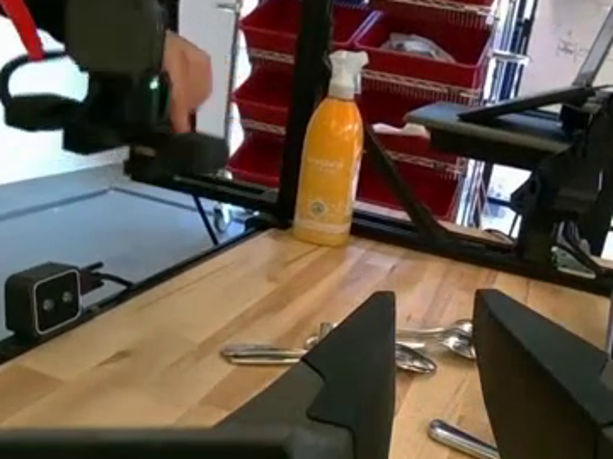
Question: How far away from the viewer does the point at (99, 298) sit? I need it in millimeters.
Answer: approximately 512 millimeters

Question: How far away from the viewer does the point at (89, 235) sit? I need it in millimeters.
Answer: approximately 2692 millimeters

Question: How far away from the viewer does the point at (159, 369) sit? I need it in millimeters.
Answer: approximately 433 millimeters

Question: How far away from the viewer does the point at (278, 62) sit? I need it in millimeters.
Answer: approximately 2515 millimeters

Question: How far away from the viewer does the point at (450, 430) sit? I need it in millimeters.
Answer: approximately 386 millimeters

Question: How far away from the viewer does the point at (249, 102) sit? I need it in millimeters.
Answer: approximately 2531 millimeters

